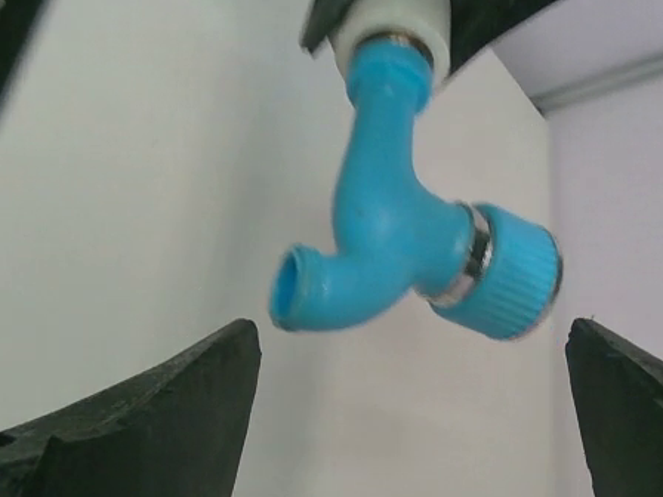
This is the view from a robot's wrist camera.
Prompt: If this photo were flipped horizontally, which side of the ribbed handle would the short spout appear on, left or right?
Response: right

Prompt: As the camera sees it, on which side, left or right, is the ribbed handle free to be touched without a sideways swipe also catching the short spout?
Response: right

